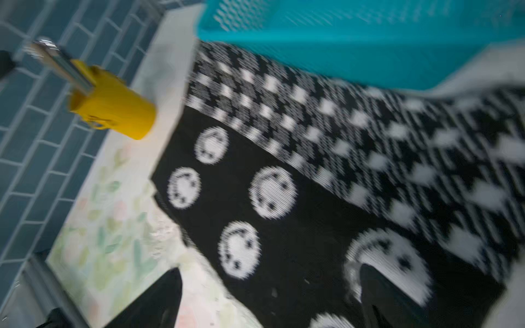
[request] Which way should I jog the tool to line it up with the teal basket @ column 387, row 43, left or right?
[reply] Right.
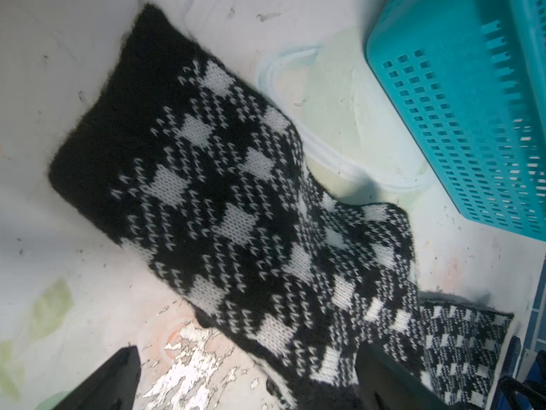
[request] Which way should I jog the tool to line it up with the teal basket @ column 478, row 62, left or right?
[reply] Right.
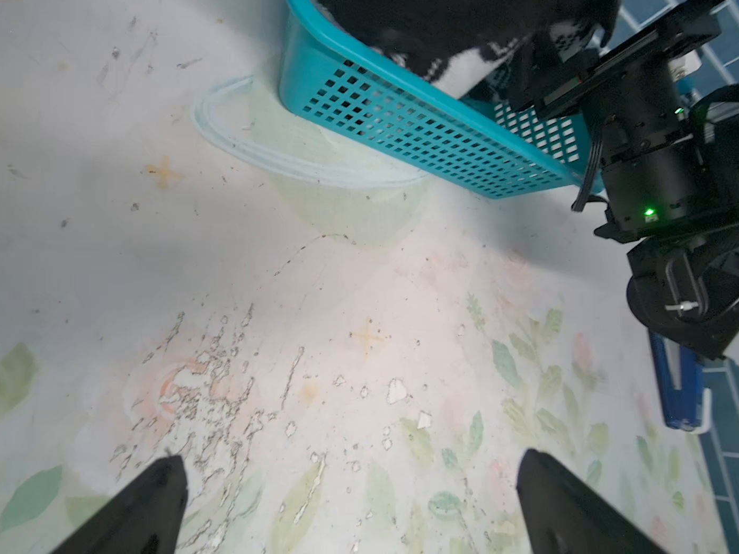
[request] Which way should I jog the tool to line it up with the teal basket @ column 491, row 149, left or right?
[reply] Right.
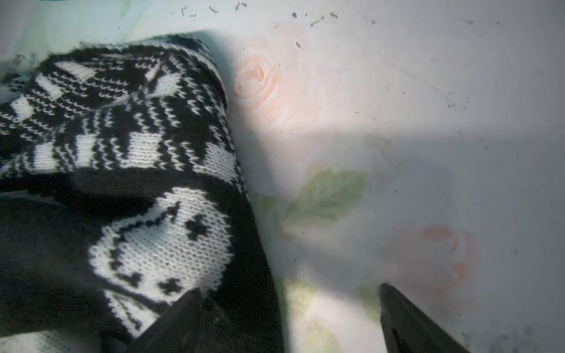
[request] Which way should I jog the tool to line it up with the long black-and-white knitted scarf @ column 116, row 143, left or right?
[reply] Left.
